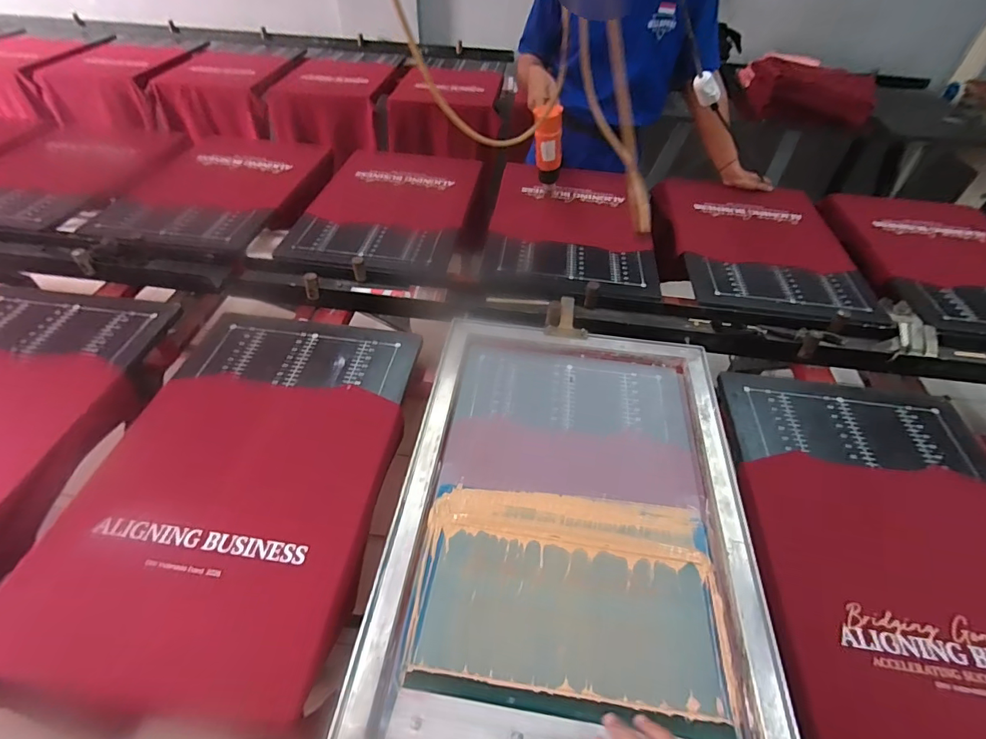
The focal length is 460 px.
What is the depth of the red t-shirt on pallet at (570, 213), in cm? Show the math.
Edge pixels: (490, 220), (651, 240)
Real size ≈ 43.6 cm
Apparent size = √((651 − 490)² + (240 − 220)²) = 162 px
Distance from the camera = focal length × real size / apparent size = 460 × 43.6 / 162 = 123.8 cm
